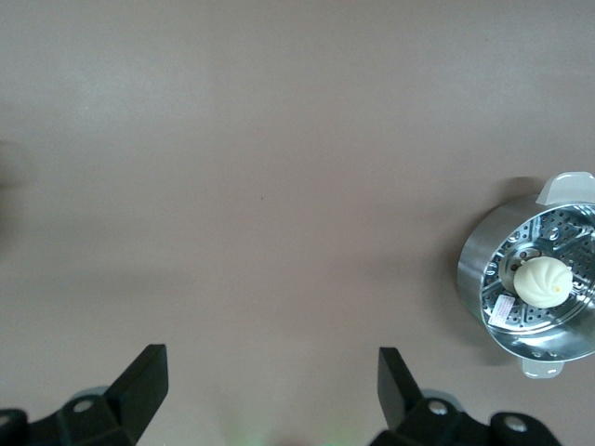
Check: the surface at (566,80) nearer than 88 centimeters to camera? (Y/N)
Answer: Y
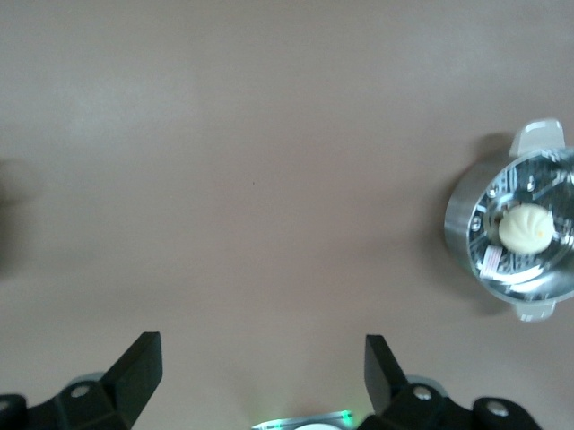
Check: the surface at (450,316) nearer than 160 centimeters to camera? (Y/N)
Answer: Y
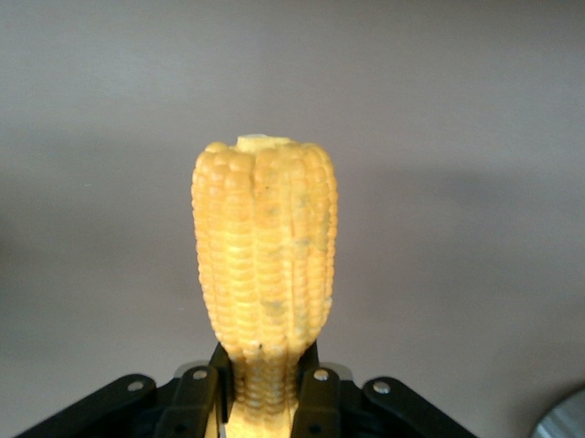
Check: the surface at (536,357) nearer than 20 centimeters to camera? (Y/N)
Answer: N
